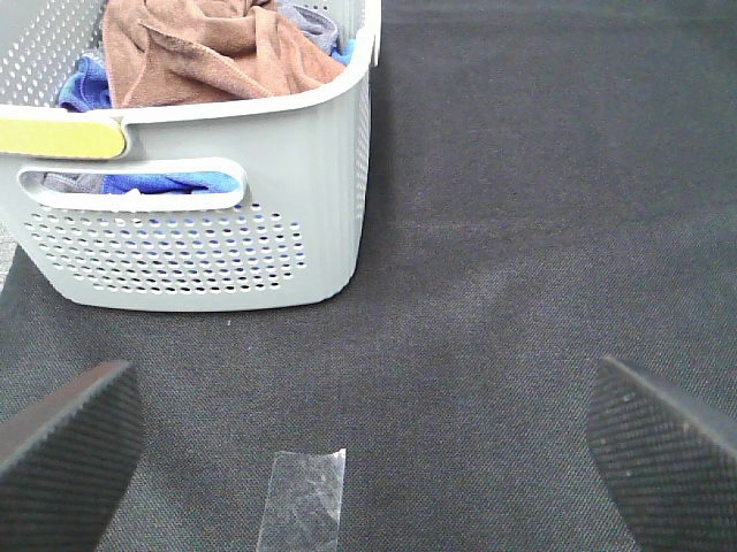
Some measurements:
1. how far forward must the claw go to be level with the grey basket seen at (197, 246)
23 centimeters
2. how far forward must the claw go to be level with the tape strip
17 centimeters
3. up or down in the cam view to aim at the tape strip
down
